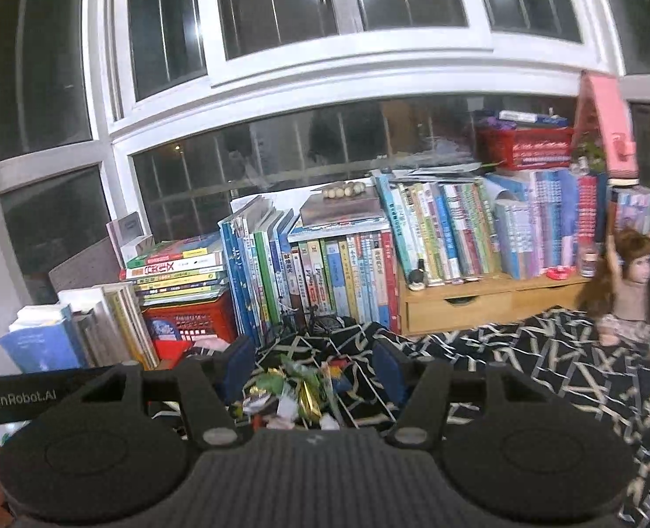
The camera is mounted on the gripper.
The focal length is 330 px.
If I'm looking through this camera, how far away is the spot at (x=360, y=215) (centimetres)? 64.2 centimetres
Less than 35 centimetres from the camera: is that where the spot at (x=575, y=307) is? Nope
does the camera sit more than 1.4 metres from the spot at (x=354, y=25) Nope
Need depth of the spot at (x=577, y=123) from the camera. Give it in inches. 22.5 inches
